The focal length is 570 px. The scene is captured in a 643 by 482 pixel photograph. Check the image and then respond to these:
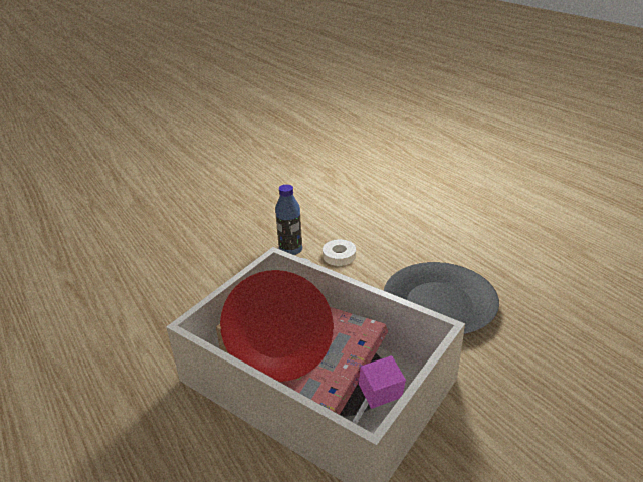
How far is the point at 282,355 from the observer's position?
895 millimetres

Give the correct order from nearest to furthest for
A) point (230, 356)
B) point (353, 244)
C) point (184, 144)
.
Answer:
point (230, 356) < point (353, 244) < point (184, 144)

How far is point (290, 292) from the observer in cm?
93.5

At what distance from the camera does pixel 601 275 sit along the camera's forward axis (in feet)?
3.747

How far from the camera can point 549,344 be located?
3.242 ft

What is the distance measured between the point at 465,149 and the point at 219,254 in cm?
81.2

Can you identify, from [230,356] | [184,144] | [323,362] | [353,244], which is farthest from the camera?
[184,144]

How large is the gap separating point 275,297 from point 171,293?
31.1cm

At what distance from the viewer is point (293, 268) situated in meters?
1.030

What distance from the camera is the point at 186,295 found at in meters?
1.136

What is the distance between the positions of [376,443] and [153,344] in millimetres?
498

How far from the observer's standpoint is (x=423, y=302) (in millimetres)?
1086

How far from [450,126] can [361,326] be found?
1.067 m

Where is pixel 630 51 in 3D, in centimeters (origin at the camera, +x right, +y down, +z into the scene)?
(128.7, -78.9, 236.8)

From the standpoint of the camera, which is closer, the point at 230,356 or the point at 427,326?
the point at 230,356

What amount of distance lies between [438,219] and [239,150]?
2.198 feet

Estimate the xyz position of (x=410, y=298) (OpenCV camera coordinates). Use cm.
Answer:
(17.2, 11.2, 109.7)

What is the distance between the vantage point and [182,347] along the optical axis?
0.884 meters

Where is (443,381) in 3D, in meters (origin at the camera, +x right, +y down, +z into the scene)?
(0.185, 0.213, 0.864)

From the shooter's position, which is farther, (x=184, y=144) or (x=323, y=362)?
(x=184, y=144)

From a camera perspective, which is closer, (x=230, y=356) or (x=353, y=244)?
(x=230, y=356)

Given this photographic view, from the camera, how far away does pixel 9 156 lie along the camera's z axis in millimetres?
1721

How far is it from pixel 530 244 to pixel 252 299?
65.9 cm
